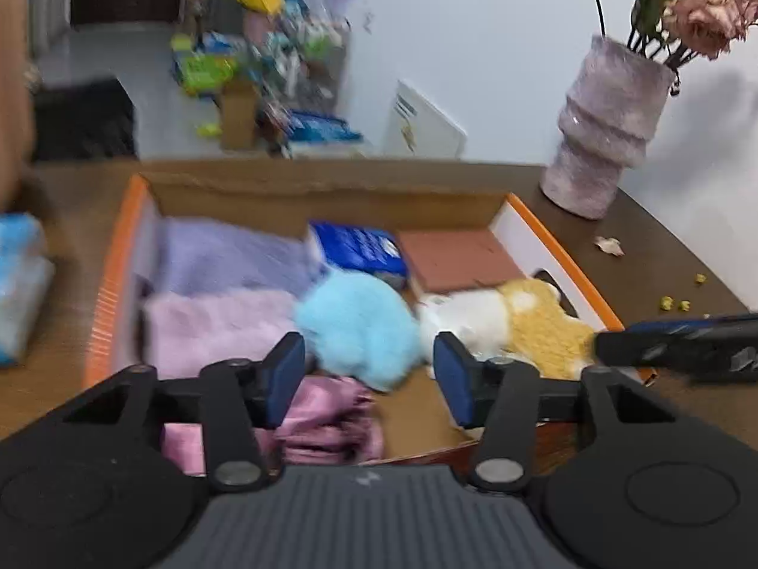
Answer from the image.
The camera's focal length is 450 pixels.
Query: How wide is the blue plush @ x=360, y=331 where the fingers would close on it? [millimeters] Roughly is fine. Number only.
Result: 82
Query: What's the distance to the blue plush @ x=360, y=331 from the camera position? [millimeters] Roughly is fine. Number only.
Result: 277
